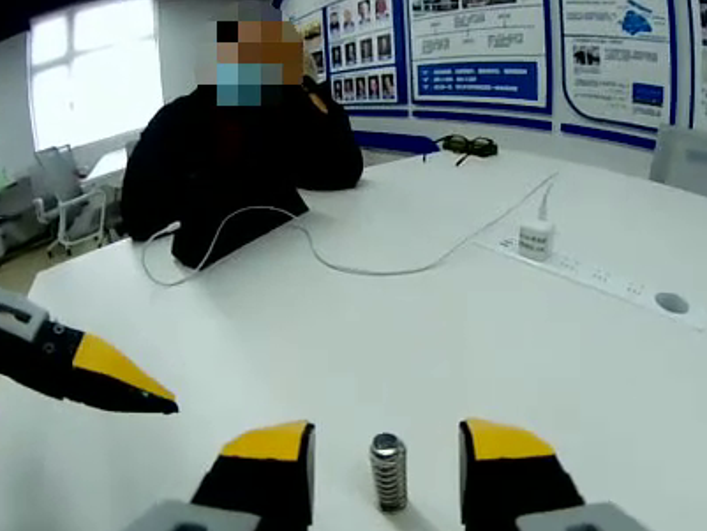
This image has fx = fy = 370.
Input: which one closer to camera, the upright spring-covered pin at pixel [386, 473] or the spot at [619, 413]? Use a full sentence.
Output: Of the upright spring-covered pin at pixel [386, 473] and the spot at [619, 413], nearest the camera position is the upright spring-covered pin at pixel [386, 473].
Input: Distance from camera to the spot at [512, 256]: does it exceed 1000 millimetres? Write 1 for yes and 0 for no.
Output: 0
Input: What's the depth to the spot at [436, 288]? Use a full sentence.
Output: The estimated depth of the spot at [436, 288] from the camera is 356 millimetres.
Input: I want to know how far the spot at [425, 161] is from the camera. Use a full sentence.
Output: The spot at [425, 161] sits 885 millimetres from the camera.
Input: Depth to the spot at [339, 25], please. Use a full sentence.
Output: The spot at [339, 25] is at a depth of 3045 millimetres.
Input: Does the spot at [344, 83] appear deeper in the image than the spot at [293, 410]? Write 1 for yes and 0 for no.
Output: 1
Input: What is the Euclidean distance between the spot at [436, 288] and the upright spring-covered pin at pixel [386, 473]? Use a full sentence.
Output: The direct distance between the spot at [436, 288] and the upright spring-covered pin at pixel [386, 473] works out to 233 millimetres.
